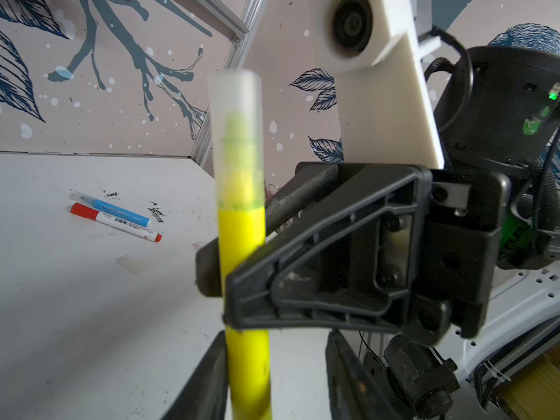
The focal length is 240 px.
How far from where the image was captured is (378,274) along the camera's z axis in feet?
0.319

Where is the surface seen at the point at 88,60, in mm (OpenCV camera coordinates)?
(-401, -294, 484)

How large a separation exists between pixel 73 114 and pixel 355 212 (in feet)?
2.217

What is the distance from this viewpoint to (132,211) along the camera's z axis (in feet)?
1.550

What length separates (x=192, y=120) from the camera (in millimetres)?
777

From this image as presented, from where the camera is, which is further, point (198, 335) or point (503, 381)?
point (503, 381)

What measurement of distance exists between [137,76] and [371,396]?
2.380 feet

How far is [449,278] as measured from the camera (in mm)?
96

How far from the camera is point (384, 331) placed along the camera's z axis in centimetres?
9.5

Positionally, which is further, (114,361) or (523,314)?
(523,314)

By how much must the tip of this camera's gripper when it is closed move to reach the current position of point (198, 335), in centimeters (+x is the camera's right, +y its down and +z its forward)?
(-11.6, 12.1, 25.0)

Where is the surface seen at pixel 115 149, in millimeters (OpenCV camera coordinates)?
(-442, -152, 627)

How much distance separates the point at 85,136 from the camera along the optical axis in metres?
0.554

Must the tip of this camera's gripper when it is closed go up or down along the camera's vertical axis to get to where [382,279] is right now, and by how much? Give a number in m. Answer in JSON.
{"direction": "up", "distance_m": 0.022}

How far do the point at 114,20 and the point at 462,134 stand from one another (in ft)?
2.142

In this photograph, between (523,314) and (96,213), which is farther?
(96,213)

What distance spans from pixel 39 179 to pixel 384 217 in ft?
1.871

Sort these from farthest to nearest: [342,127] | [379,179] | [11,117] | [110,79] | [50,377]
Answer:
[110,79], [11,117], [50,377], [342,127], [379,179]

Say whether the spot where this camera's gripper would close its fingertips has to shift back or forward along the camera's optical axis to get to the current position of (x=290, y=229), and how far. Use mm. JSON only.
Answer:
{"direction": "back", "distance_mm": 19}

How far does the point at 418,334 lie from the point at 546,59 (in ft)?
0.471

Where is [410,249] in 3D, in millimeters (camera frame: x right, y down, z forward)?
(50, 14, 91)

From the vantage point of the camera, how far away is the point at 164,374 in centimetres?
28.7

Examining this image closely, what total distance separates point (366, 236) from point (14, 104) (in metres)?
0.656

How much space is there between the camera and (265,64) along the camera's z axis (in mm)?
708

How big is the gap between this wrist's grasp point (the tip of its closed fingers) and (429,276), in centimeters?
6.8

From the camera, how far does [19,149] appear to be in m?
0.464

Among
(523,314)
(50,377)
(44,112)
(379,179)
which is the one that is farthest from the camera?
(44,112)
